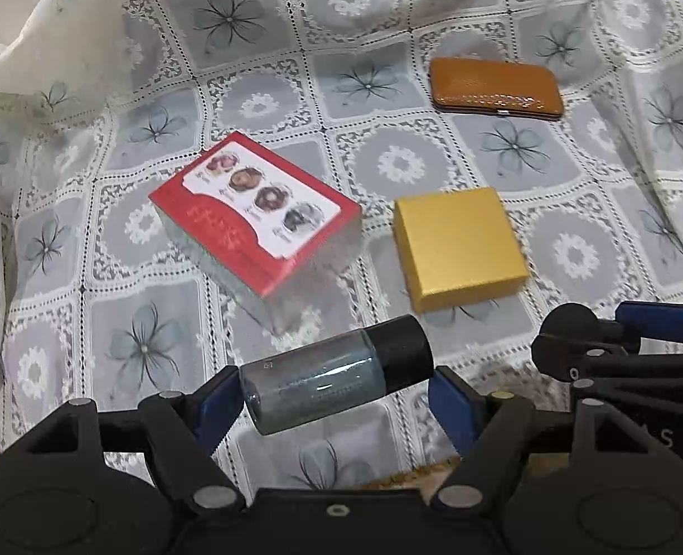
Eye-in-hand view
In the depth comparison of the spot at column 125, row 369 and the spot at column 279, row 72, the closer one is the spot at column 125, row 369.
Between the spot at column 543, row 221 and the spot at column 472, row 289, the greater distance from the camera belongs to the spot at column 543, row 221.
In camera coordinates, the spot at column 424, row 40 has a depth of 0.400 m.
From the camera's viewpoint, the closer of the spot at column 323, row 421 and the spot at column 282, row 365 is the spot at column 282, row 365.
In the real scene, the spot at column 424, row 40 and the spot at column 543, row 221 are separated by 0.239 m, point to point.
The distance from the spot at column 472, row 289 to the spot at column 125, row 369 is 0.261 m.
